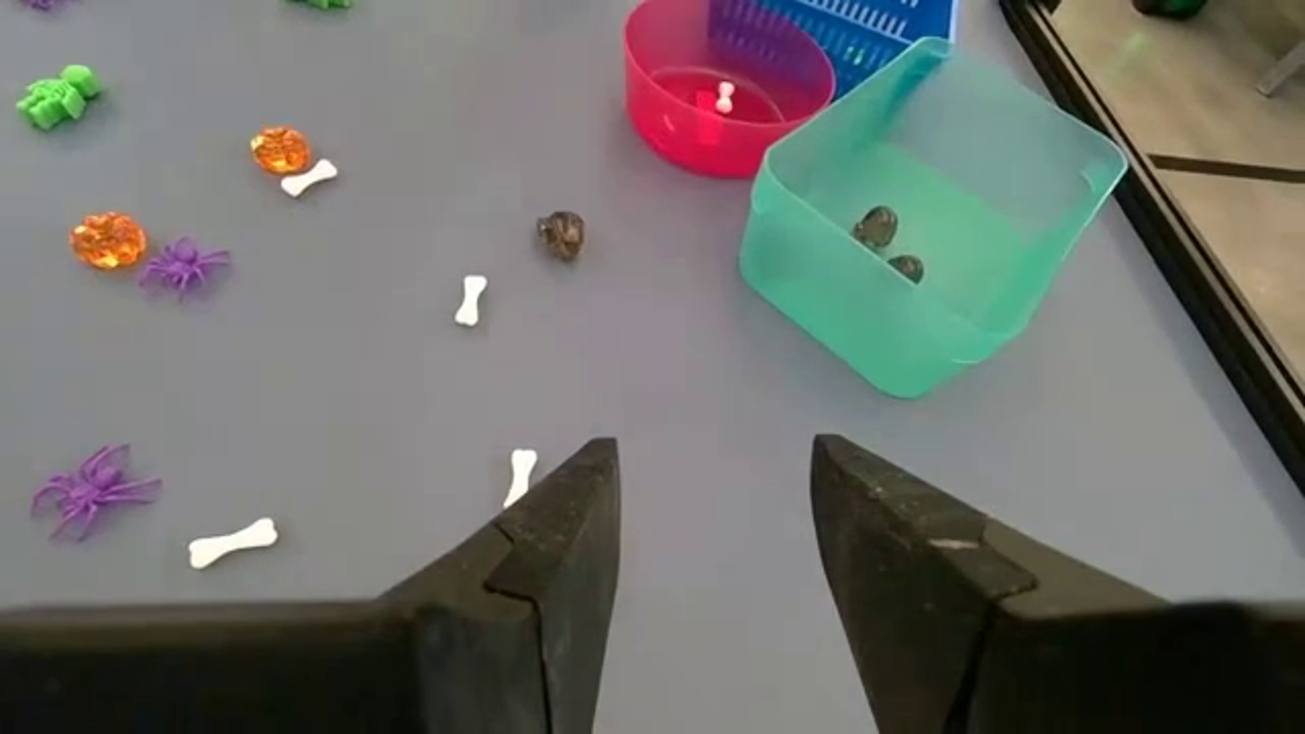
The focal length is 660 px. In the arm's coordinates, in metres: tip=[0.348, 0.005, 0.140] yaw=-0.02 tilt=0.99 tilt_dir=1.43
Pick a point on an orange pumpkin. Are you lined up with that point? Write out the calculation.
Orange pumpkin: pixel (280, 149)
Spot straight below the gripper: (606, 660)
Error right in the picture ~ -0.164 m
Error up in the picture ~ 0.211 m
Picture right, in the arm's axes = (cos(yaw), sin(yaw)) = (cos(-0.02), sin(-0.02)) = (1.000, -0.020)
Picture up, in the arm's axes = (-sin(yaw), cos(yaw)) = (0.020, 1.000)
Move = error right * picture right + error up * picture up = -0.164 * (1.000, -0.020) + 0.211 * (0.020, 1.000) = (-0.160, 0.214) m
Target = tip + move = (0.348, 0.005) + (-0.160, 0.214) = (0.188, 0.219) m
Length of the move = sqrt((-0.160)**2 + 0.214**2) = 0.267 m
Lined up (within 0.02 m)? 0.267 >= 0.02, so no
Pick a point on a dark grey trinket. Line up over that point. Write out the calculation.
Dark grey trinket: pixel (561, 233)
Spot straight below the gripper: (606, 660)
Error right in the picture ~ -0.031 m
Error up in the picture ~ 0.178 m
Picture right, in the arm's axes = (cos(yaw), sin(yaw)) = (cos(-0.02), sin(-0.02)) = (1.000, -0.020)
Picture up, in the arm's axes = (-sin(yaw), cos(yaw)) = (0.020, 1.000)
Move = error right * picture right + error up * picture up = -0.031 * (1.000, -0.020) + 0.178 * (0.020, 1.000) = (-0.027, 0.179) m
Target = tip + move = (0.348, 0.005) + (-0.027, 0.179) = (0.321, 0.184) m
Length of the move = sqrt((-0.027)**2 + 0.179**2) = 0.181 m
Lined up to begin with (within 0.02 m)? 0.181 >= 0.02, so no
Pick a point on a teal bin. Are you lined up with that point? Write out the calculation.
Teal bin: pixel (928, 215)
Spot straight below the gripper: (606, 660)
Error right in the picture ~ 0.178 m
Error up in the picture ~ 0.247 m
Picture right, in the arm's axes = (cos(yaw), sin(yaw)) = (cos(-0.02), sin(-0.02)) = (1.000, -0.020)
Picture up, in the arm's axes = (-sin(yaw), cos(yaw)) = (0.020, 1.000)
Move = error right * picture right + error up * picture up = 0.178 * (1.000, -0.020) + 0.247 * (0.020, 1.000) = (0.183, 0.243) m
Target = tip + move = (0.348, 0.005) + (0.183, 0.243) = (0.531, 0.248) m
Length of the move = sqrt(0.183**2 + 0.243**2) = 0.304 m
Lined up (within 0.02 m)? 0.304 >= 0.02, so no
